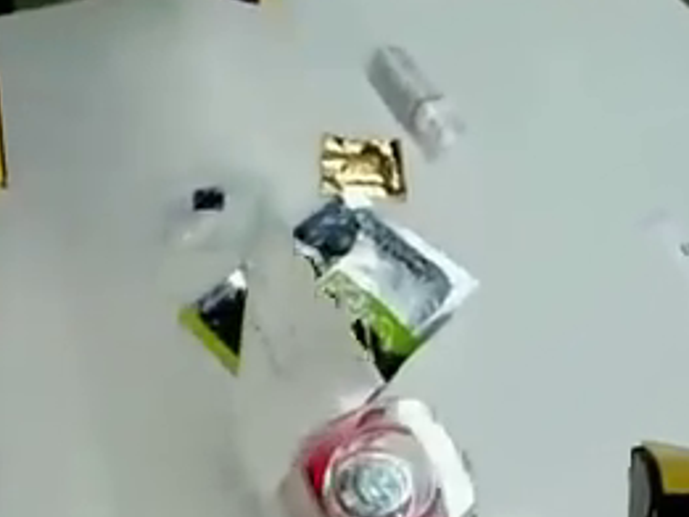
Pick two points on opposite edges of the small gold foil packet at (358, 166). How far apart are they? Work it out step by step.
Physical span ≈ 6.4 cm
Opposite edges: (320, 165), (401, 169)
Apparent span = √((401 - 320)² + (169 - 165)²) = 81 px
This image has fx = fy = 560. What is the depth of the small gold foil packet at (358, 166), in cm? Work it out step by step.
Depth = focal length · physical span / apparent span = 560 · 6.4 / 81 = 44.2 cm
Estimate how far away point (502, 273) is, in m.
0.375
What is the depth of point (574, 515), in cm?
26.3
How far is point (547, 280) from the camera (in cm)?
37.4
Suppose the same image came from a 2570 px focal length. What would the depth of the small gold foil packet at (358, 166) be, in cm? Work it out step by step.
Depth = focal length · physical span / apparent span = 2570 · 6.4 / 81 = 203.1 cm
